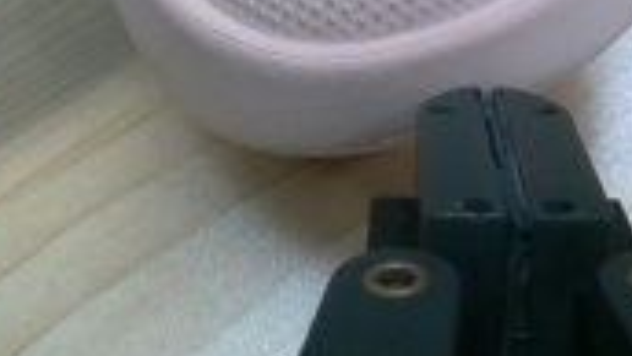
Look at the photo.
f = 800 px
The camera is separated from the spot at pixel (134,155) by 15 centimetres.
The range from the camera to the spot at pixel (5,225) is 15 centimetres.
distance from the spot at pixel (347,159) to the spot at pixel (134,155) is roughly 4 centimetres
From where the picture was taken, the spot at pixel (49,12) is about 17 centimetres away.
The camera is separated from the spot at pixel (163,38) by 12 centimetres.
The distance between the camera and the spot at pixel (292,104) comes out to 11 centimetres.
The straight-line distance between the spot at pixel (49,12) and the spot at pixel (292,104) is 8 centimetres.
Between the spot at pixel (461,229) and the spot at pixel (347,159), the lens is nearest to the spot at pixel (461,229).
